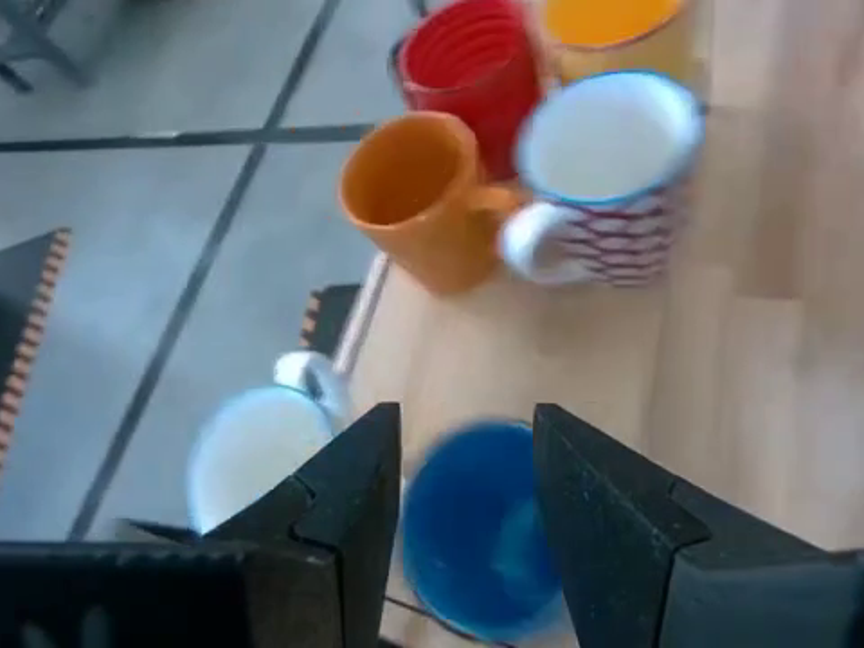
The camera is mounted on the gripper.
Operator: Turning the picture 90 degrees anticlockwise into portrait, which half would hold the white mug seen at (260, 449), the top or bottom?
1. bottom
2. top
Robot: 1
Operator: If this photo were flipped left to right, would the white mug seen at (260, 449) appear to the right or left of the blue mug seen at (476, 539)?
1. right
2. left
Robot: 1
